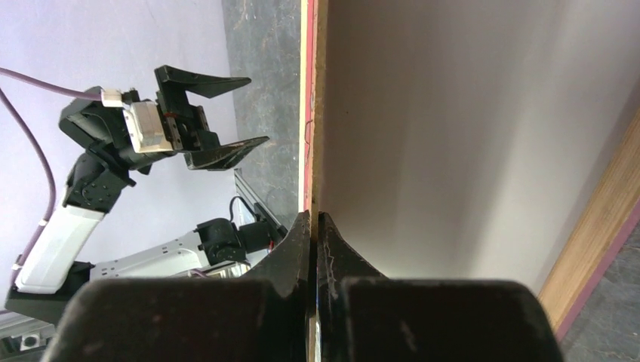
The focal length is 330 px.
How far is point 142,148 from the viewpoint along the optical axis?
376 millimetres

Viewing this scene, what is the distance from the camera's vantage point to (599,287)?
0.172m

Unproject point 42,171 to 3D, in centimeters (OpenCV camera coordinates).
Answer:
(-63.9, -2.5, 74.9)

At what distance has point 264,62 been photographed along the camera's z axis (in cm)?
55.6

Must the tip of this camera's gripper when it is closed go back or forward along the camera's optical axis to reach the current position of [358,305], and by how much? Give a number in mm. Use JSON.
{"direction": "back", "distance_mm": 117}

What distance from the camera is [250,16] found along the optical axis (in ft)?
1.890

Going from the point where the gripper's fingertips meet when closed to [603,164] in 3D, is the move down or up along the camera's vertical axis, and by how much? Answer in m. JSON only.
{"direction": "up", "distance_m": 0.025}

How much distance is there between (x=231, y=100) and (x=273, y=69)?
396 millimetres

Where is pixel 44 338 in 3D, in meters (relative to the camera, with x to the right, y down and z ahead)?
(-0.631, 0.361, 0.746)

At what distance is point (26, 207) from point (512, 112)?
0.982m

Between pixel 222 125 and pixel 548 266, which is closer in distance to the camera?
pixel 548 266

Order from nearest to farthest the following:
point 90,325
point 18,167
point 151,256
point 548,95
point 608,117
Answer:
point 90,325 < point 608,117 < point 548,95 < point 151,256 < point 18,167

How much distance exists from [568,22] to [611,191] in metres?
0.086

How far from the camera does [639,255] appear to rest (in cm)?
15.5

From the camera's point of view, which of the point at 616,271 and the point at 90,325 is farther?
the point at 616,271

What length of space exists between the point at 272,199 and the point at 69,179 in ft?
1.113

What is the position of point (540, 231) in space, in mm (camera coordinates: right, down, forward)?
(133, 30, 195)

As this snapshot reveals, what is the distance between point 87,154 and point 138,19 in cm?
43.4

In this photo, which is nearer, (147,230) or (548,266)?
(548,266)

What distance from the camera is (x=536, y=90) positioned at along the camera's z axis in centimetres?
18.1

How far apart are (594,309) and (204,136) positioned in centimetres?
44.4

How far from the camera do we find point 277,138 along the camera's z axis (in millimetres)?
577

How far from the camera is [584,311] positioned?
18.1 centimetres

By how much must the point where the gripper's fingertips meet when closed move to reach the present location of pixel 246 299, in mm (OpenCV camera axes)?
(-6, -5, -117)

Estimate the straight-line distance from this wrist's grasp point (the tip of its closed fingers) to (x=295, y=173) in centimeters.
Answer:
38.8

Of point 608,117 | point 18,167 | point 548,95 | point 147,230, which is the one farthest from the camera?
point 147,230

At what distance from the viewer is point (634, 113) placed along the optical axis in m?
0.146
